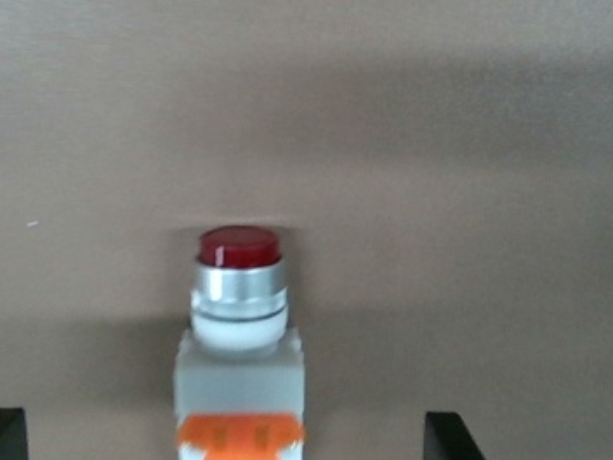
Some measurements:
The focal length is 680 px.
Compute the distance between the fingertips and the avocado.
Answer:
I'd need a view that shows the avocado, and this one doesn't.
Where in the image can you see the red button?
Answer:
(242, 363)
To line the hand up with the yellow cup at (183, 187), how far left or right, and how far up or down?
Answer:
There isn't a yellow cup in this view.
